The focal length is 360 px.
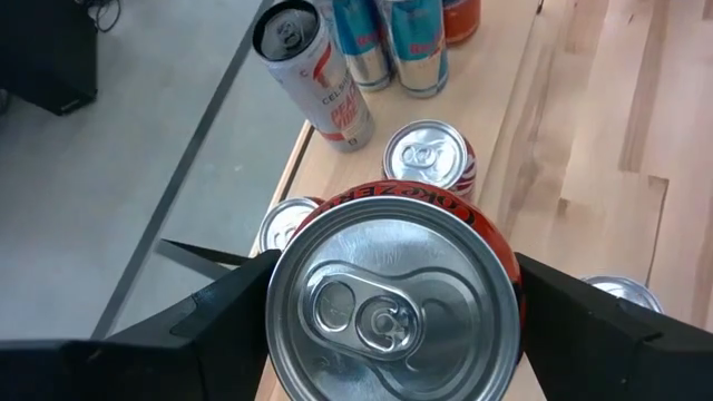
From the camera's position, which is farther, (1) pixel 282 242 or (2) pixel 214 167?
(2) pixel 214 167

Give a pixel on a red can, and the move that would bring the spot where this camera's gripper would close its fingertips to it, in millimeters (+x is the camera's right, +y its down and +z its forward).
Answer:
[392, 295], offset (-3, 0, -36)

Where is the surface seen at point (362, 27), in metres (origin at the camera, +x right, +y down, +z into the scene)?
(0.003, -0.156, 0.317)

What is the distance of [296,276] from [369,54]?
0.315m

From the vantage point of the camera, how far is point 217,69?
1.763 meters

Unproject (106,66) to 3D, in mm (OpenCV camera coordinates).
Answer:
(-1432, -778, 2015)

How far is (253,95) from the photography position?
165.1 centimetres

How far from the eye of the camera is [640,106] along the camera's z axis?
367mm

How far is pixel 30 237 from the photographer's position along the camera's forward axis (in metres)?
1.793

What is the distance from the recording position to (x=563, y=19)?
0.418 metres

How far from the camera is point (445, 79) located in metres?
0.376

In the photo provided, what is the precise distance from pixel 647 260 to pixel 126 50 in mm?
2479

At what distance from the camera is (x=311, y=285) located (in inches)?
3.08

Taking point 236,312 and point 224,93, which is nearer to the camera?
point 236,312

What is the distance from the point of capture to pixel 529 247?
358 millimetres

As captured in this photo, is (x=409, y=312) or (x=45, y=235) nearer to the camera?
(x=409, y=312)

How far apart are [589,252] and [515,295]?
0.331m

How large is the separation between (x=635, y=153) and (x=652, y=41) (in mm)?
132
